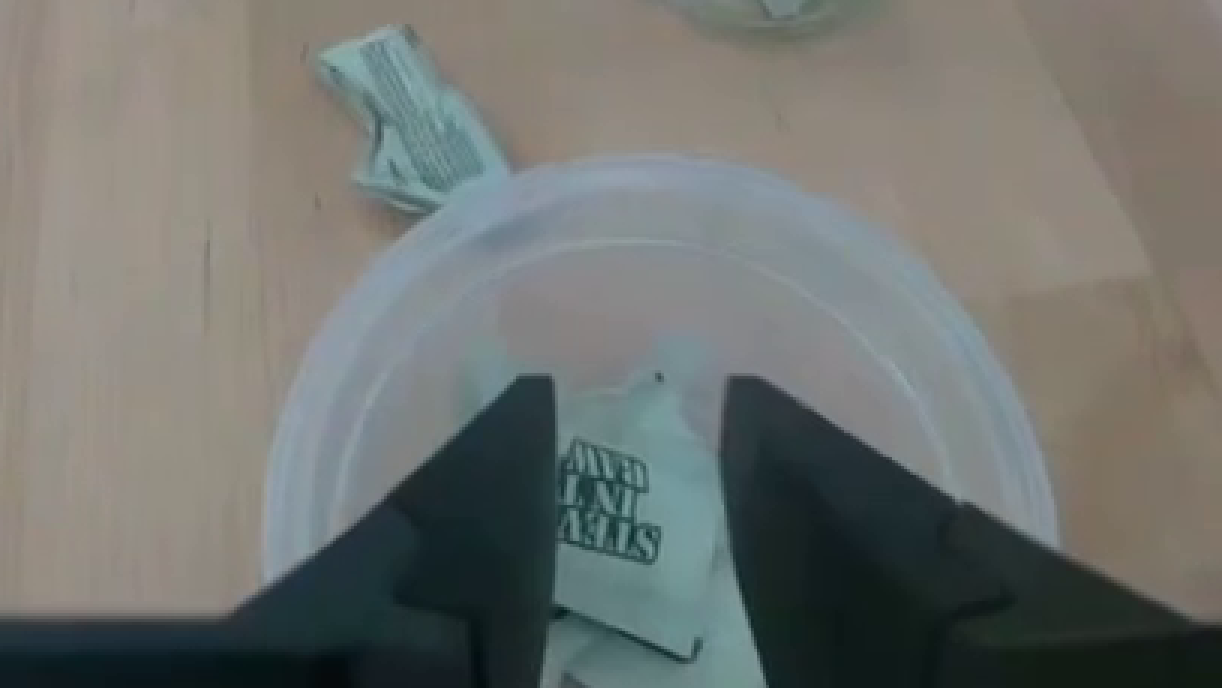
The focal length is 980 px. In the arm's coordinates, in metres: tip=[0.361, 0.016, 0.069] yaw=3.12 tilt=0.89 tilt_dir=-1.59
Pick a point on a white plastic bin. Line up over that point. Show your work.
White plastic bin: at (316, 386)
Where the gripper would land: (623, 585)
Error right in the picture ≈ -0.047 m
Error up in the picture ≈ 0.021 m
Picture right, in the arm's axes = (cos(yaw), sin(yaw)) = (cos(3.12), sin(3.12)) = (-1.000, 0.022)
Picture up, in the arm's axes = (-sin(yaw), cos(yaw)) = (-0.022, -1.000)
Move = error right × picture right + error up × picture up = -0.047 × (-1.000, 0.022) + 0.021 × (-0.022, -1.000) = (0.047, -0.022) m
Target = tip + move = (0.361, 0.016) + (0.047, -0.022) = (0.408, -0.006) m
Distance to move = √(0.047² + (-0.022)²) = 0.052 m
Lined up to begin with (within 0.02 m)? 0.052 ≥ 0.02, so no
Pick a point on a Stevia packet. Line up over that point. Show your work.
Stevia packet: at (617, 509)
Where the gripper would land: (623, 585)
Error right in the picture ≈ -0.001 m
Error up in the picture ≈ 0.013 m
Picture right, in the arm's axes = (cos(yaw), sin(yaw)) = (cos(3.12), sin(3.12)) = (-1.000, 0.022)
Picture up, in the arm's axes = (-sin(yaw), cos(yaw)) = (-0.022, -1.000)
Move = error right × picture right + error up × picture up = -0.001 × (-1.000, 0.022) + 0.013 × (-0.022, -1.000) = (0.001, -0.013) m
Target = tip + move = (0.361, 0.016) + (0.001, -0.013) = (0.362, 0.003) m
Distance to move = √(0.001² + (-0.013)²) = 0.013 m
Lined up to begin with (within 0.02 m)? 0.013 < 0.02, so yes
